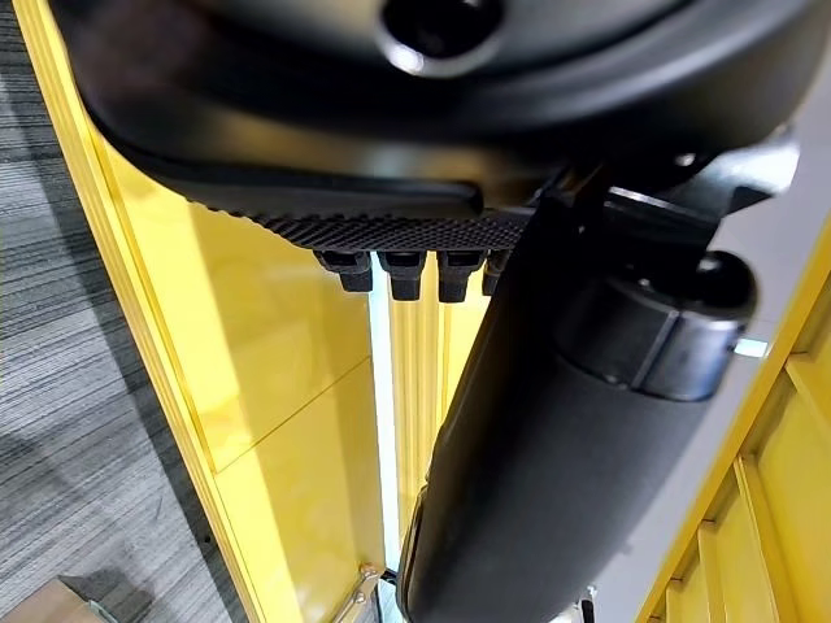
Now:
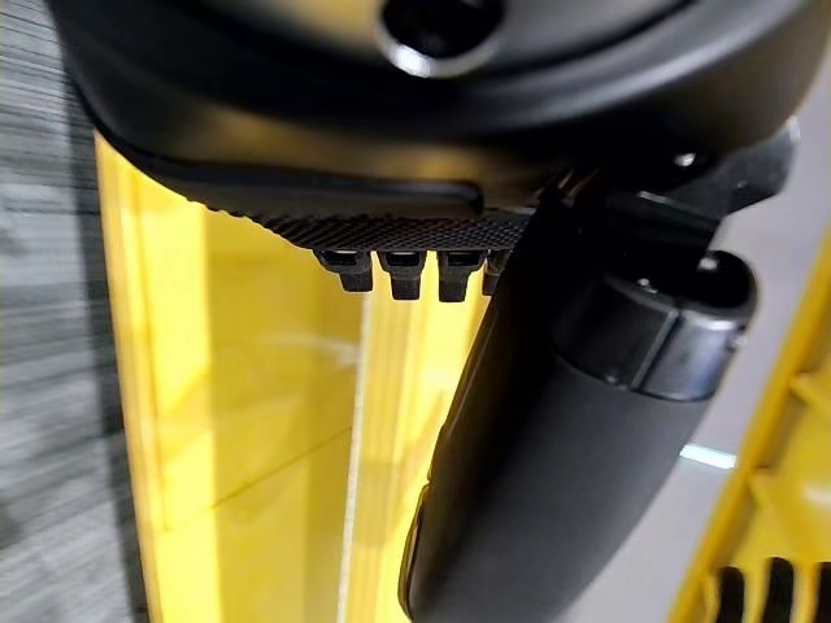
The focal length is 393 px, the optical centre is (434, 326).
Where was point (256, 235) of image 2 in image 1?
hidden
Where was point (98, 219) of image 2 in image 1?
[61, 166]
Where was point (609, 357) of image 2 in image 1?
on the gripper
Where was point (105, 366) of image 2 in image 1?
[113, 323]
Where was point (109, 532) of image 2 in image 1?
[160, 479]
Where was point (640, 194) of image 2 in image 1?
on the gripper
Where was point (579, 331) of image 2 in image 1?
on the gripper
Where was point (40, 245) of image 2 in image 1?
[9, 205]
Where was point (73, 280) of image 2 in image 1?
[54, 239]
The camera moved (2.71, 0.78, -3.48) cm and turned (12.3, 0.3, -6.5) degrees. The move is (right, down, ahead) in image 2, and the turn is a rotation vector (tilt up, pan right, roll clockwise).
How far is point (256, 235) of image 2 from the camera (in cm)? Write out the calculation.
Same point in image 1: hidden, so can't triangulate
Depth by eye ≈ 60.7 cm
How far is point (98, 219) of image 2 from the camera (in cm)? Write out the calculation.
Same point in image 1: (61, 166)
Lens distortion: small
Without the rotation = (61, 166) rotated by (-12.3, -0.3, 6.5) degrees = (98, 219)
Disparity in x = 98 − 98 = 0 px, too small to triangulate
Depth by eye ≈ 59.3 cm
